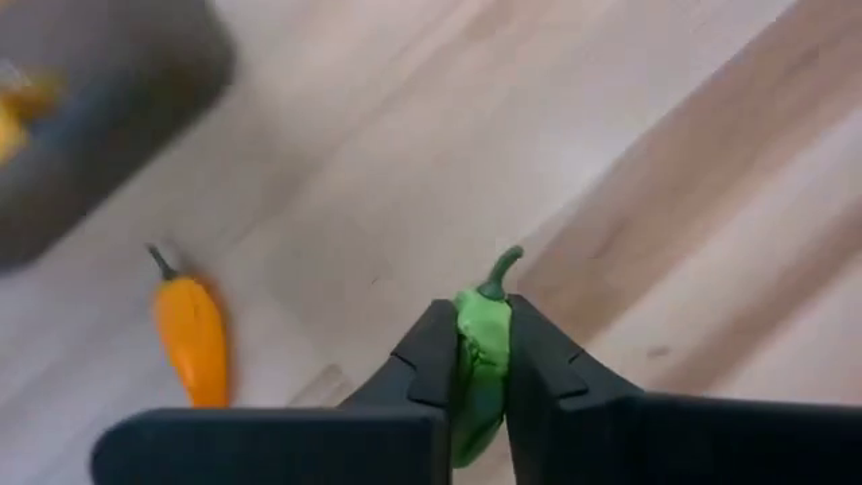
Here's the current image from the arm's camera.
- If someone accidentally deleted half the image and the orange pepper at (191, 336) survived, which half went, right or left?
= right
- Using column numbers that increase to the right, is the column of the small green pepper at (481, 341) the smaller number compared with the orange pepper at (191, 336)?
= no
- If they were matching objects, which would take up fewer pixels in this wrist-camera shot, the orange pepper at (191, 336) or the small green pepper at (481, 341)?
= the orange pepper
